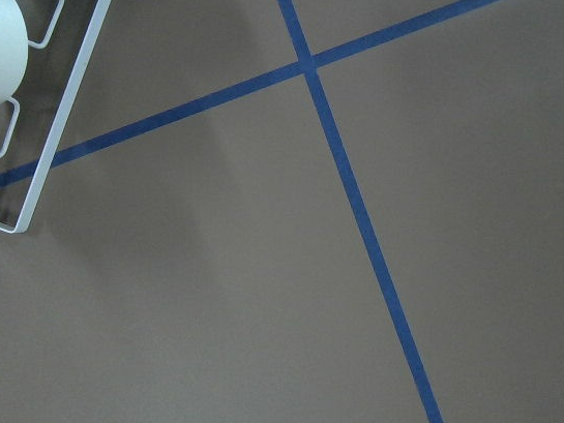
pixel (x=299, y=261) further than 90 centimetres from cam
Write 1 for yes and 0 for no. 0
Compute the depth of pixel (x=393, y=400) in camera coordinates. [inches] Maybe 14.1 inches.
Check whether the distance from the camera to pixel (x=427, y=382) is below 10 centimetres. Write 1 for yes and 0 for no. 0
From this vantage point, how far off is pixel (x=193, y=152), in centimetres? I'd estimate 36.7 centimetres.
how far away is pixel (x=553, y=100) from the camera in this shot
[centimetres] Estimated at 34.5 centimetres.
